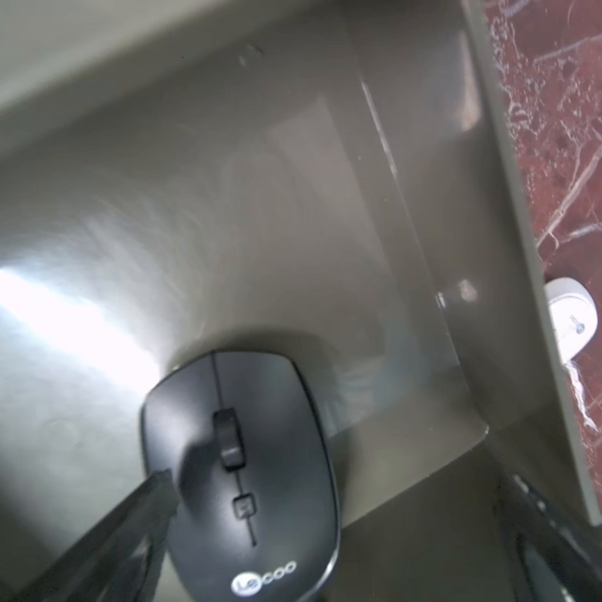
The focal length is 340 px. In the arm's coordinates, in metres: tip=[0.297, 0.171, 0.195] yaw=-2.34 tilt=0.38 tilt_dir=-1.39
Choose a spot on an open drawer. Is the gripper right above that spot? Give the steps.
Open drawer: pixel (329, 181)
Going straight down, the gripper lands at: (282, 325)
Offset right in the image ≈ 0.006 m
Offset up in the image ≈ 0.083 m
Image right, in the arm's axes = (cos(yaw), sin(yaw)) = (cos(-2.34), sin(-2.34)) = (-0.696, -0.718)
Image up, in the arm's axes = (-sin(yaw), cos(yaw)) = (0.718, -0.696)
Move = offset right × image right + offset up × image up = 0.006 × (-0.696, -0.718) + 0.083 × (0.718, -0.696) = (0.055, -0.062) m
New position = tip + move = (0.297, 0.171) + (0.055, -0.062) = (0.352, 0.109) m
Length of the move = √(0.055² + (-0.062)²) = 0.083 m
Lined up (within 0.02 m)? 0.083 ≥ 0.02, so no
